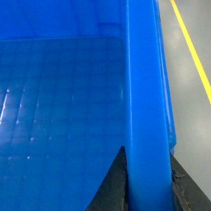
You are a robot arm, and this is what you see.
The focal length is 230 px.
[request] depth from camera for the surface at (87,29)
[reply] 28.7 centimetres
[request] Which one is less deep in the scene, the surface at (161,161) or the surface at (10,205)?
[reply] the surface at (161,161)
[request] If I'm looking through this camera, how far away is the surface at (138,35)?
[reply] 10.9 centimetres
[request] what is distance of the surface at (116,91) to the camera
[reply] 28.1 centimetres
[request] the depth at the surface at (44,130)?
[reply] 27.0 centimetres
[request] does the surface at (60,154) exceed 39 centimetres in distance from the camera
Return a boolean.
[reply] false
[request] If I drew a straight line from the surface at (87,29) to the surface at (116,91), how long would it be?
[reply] 8.7 centimetres
